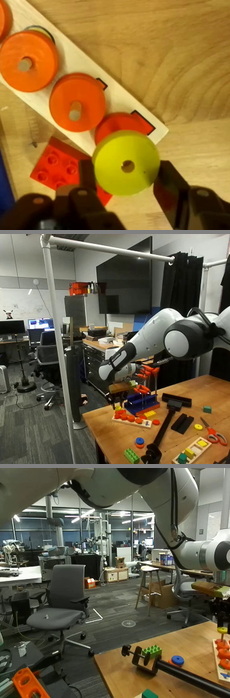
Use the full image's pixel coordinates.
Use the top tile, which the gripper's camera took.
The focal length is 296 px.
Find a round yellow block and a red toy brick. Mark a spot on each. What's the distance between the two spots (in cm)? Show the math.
Round yellow block: pixel (119, 179), depth ~ 16.0 cm
Red toy brick: pixel (55, 164), depth ~ 22.3 cm
Difference across the image ~ 3.9 cm
Depth difference = 22.3 - 16.0 = 6.3 cm
Total distance = sqrt(difference across the image**2 + depth difference**2) = sqrt(3.9**2 + 6.3**2) = 7.4 cm
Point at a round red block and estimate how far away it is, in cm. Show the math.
Position in the image: (117, 122)
Edge pixels: (95, 131), (138, 120)
Span in the image = sqrt((138 - 95)**2 + (131 - 120)**2) = 44 px
Physical span ~ 3.1 cm
Depth = focal length * physical span / span in the image = 296 * 3.1 / 44 = 20.9 cm
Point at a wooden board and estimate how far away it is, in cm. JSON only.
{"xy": [123, 102], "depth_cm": 21.3}
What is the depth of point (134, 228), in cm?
26.4
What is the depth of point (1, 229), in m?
0.10
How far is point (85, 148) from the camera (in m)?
0.23
